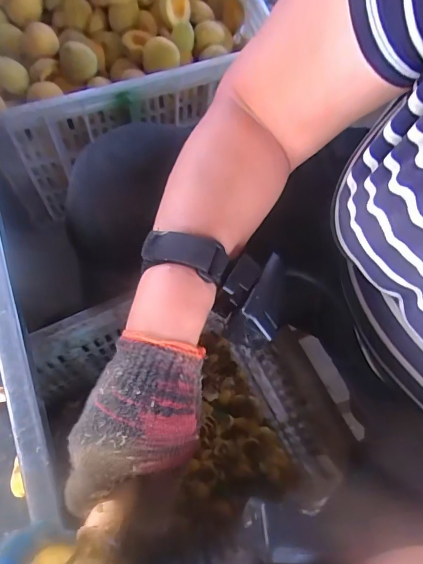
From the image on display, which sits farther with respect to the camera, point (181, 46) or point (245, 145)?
point (181, 46)

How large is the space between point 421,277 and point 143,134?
0.252m

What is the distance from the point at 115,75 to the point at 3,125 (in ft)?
0.725

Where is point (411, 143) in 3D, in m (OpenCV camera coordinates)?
(0.105, -0.068, 0.235)

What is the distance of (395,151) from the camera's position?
9.63 inches

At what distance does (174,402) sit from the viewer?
0.733 feet

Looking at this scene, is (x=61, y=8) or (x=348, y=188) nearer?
(x=348, y=188)

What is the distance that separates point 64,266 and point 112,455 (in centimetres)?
82.3

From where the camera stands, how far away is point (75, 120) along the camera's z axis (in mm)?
681

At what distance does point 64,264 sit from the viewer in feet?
3.143

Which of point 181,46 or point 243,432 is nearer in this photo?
point 243,432

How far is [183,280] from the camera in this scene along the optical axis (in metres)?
0.254

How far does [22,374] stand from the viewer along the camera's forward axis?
0.275m

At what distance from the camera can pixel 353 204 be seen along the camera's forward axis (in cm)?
28.2

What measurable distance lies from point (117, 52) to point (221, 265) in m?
0.646

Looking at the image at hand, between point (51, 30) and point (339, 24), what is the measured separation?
0.639m

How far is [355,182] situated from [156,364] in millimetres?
178

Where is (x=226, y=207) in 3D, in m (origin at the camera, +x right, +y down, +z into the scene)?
(0.008, -0.046, 0.286)

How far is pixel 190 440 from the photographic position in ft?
0.747

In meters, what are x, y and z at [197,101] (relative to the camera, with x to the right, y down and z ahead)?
(-0.030, -0.293, 0.744)

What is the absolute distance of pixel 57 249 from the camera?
926 millimetres

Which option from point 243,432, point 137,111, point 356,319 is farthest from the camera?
point 137,111

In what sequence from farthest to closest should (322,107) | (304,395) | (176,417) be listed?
(304,395) > (322,107) > (176,417)
